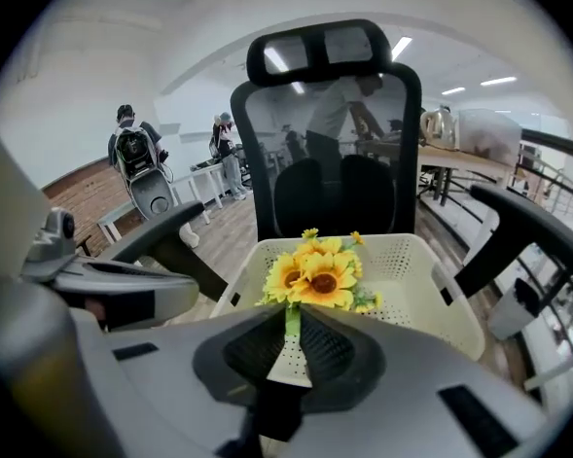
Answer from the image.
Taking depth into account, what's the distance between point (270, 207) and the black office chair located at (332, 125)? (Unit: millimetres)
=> About 272 millimetres apart.
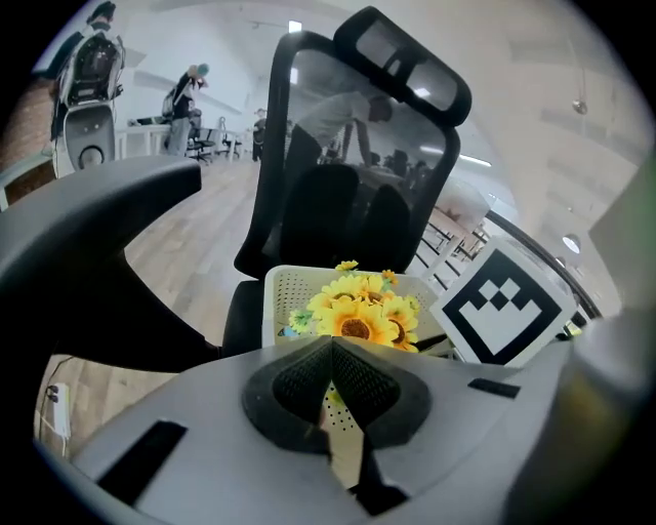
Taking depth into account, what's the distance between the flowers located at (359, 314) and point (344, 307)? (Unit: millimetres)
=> About 22 millimetres apart.
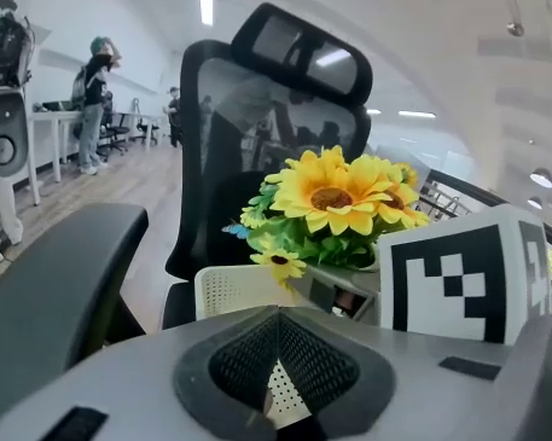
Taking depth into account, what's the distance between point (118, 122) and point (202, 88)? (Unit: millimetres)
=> About 3944 millimetres apart.
